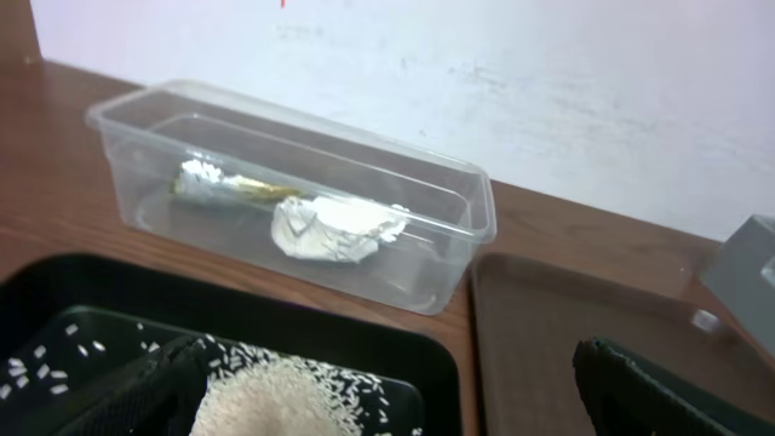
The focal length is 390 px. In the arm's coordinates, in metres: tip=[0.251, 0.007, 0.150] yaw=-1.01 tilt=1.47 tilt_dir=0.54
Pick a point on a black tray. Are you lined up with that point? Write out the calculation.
Black tray: pixel (95, 292)
Going straight down, the gripper lands: below the picture
Error right in the picture ≈ -0.162 m
Error up in the picture ≈ 0.128 m
Picture right, in the arm's axes = (cos(yaw), sin(yaw)) = (cos(-1.01), sin(-1.01)) = (0.532, -0.847)
Picture up, in the arm's axes = (-sin(yaw), cos(yaw)) = (0.847, 0.532)
Move = error right × picture right + error up × picture up = -0.162 × (0.532, -0.847) + 0.128 × (0.847, 0.532) = (0.022, 0.205) m
Goal = tip + move = (0.251, 0.007) + (0.022, 0.205) = (0.273, 0.212) m
Distance to move = √(0.022² + 0.205²) = 0.206 m
Lined up (within 0.02 m)? 0.206 ≥ 0.02, so no
